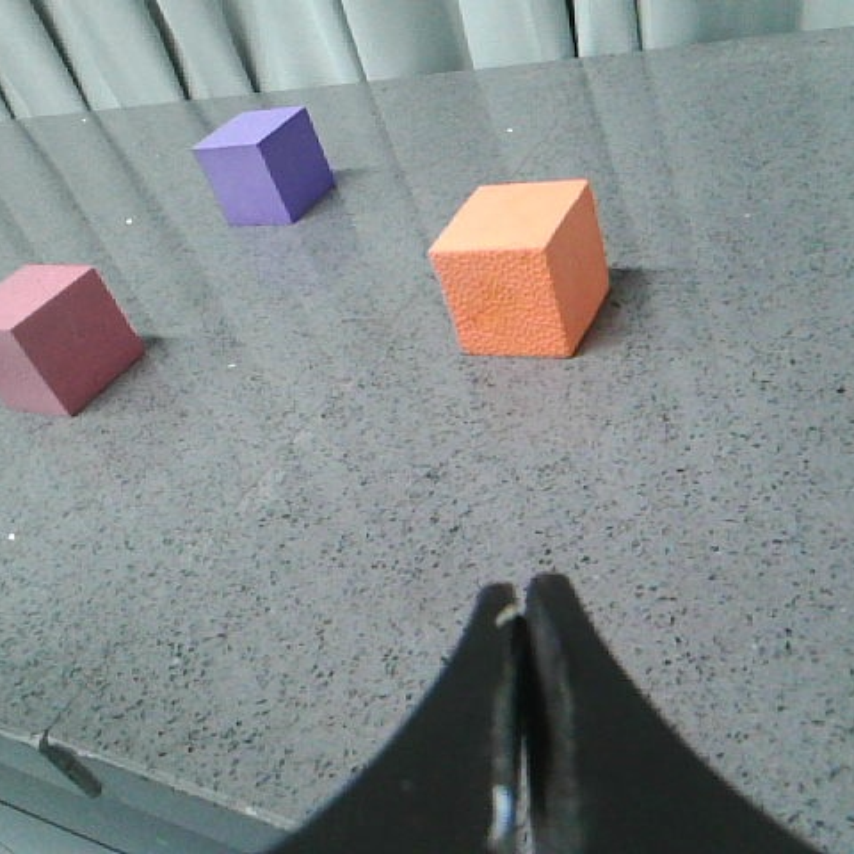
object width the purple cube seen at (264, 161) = 7.9 cm
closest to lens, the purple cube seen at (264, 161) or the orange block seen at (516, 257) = the orange block
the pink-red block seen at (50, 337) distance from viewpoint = 45.5 cm
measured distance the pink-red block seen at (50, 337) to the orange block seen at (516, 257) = 25.4 cm
